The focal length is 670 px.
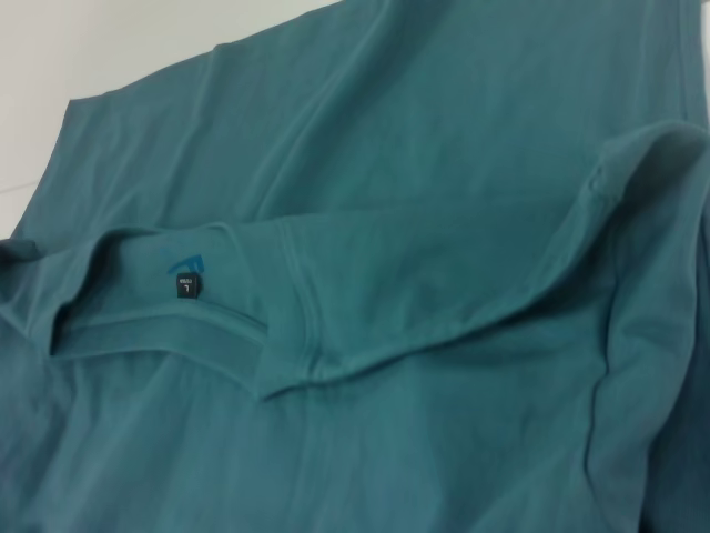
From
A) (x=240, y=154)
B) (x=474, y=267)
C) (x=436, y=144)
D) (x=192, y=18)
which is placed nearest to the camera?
(x=474, y=267)

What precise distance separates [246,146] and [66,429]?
0.201 metres

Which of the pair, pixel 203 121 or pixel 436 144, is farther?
pixel 203 121

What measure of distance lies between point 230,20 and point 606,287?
0.429 m

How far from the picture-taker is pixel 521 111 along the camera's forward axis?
1.084 feet

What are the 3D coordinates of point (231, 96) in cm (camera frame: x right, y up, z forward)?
(-9.1, 12.2, 47.5)

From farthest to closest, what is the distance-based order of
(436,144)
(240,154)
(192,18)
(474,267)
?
1. (192,18)
2. (240,154)
3. (436,144)
4. (474,267)

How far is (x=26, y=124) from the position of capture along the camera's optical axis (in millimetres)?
695

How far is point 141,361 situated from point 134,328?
0.025m

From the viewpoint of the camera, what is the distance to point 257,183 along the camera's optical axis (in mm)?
403

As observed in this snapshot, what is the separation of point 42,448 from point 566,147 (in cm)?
32.5

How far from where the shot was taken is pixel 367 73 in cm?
39.8

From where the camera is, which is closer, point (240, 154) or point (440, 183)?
point (440, 183)

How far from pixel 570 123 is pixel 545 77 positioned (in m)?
0.036

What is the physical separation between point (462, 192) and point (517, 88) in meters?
0.065

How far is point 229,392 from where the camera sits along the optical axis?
330mm

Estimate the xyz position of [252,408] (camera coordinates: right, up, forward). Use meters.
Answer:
(-0.051, -0.065, 0.316)

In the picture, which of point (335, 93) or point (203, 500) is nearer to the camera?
point (203, 500)

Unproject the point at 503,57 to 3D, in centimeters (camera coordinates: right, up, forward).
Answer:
(7.5, 11.2, 35.6)

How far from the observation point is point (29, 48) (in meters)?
0.808

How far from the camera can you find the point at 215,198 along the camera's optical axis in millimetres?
423

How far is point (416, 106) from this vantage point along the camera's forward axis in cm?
37.1

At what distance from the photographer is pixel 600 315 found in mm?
251
